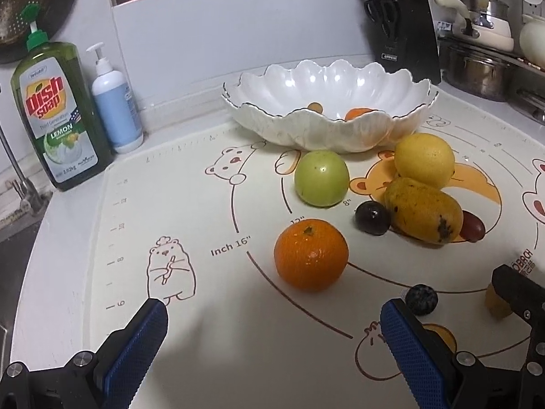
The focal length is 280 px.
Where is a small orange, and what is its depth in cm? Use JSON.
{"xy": [311, 250], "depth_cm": 16.3}
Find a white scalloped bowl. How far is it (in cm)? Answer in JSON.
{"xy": [399, 104], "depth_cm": 35.8}
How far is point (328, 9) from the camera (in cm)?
44.2
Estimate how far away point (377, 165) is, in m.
0.284
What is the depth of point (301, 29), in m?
0.456
